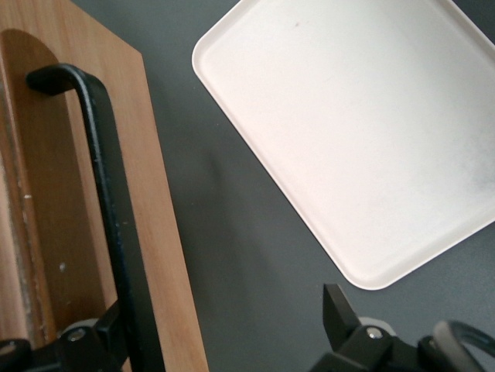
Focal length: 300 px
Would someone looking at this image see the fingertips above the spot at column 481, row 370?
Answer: Yes
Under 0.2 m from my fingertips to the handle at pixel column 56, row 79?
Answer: Yes
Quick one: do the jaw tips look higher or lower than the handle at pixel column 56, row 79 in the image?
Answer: Lower
